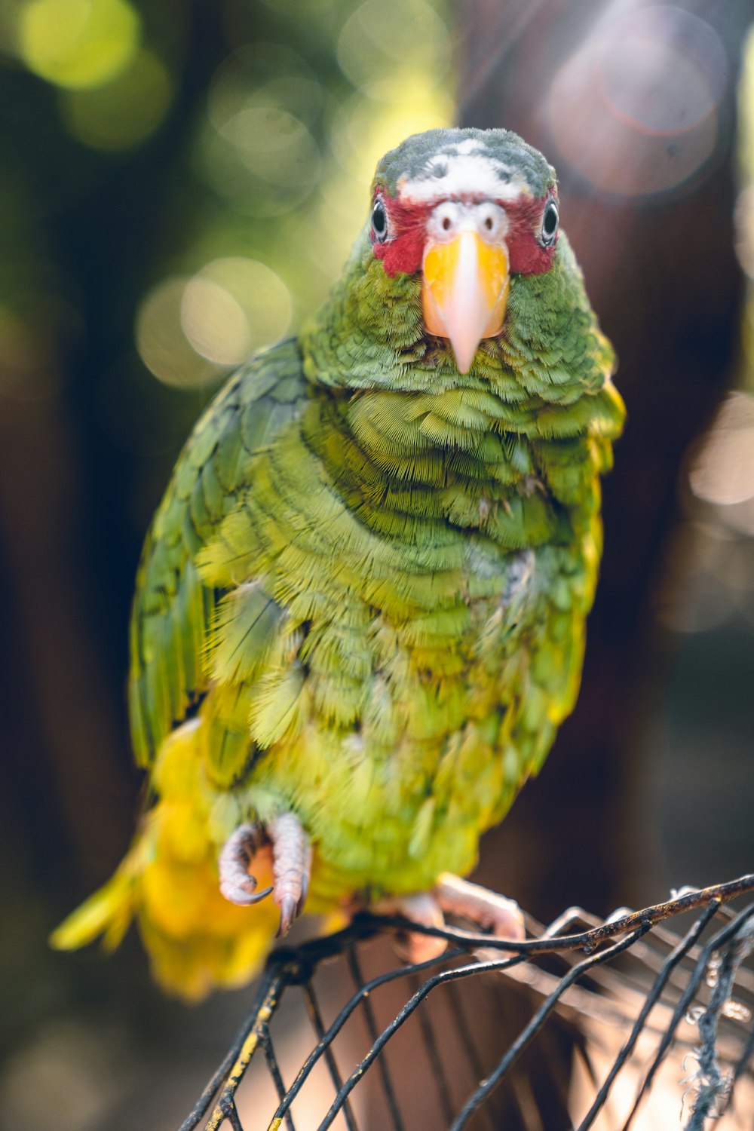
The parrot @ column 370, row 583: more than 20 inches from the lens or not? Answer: No.
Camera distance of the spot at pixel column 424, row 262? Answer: Around 9.5 inches.
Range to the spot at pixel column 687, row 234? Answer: Around 14.2 inches.
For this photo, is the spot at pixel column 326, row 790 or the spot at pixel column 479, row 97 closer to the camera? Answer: The spot at pixel column 326, row 790.
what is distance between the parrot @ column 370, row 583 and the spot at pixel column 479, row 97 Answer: Around 6.9 inches.
